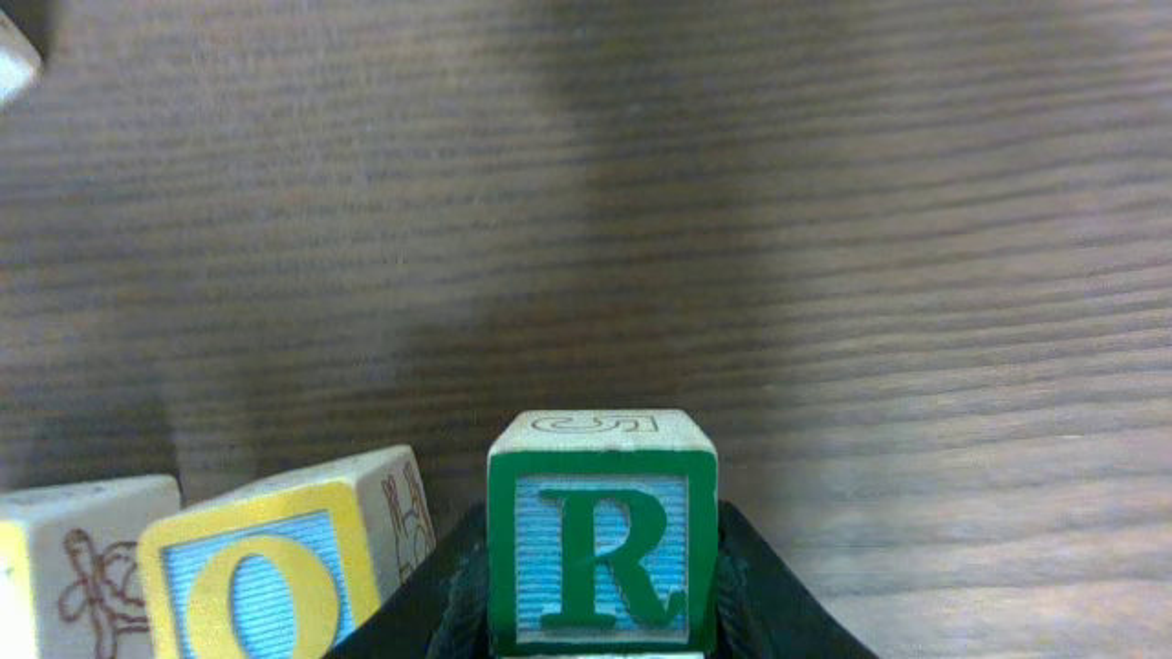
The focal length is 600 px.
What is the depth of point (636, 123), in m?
0.112
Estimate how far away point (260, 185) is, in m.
0.109
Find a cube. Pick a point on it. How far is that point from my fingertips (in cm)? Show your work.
Where the fingertips would meet: pixel (584, 540), depth ≈ 9.5 cm
Cube: pixel (599, 475), depth ≈ 7.7 cm
Forward = object depth - fingertip depth = 7.7 - 9.5 = -1.8 cm
Right of the fingertips ≈ 0.2 cm
Down from the fingertips ≈ -1.5 cm
Total distance = √(forward² + right² + down²) = √((-1.8)² + 0.2² + (-1.5)²) = 2.4 cm
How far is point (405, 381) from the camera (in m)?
0.108
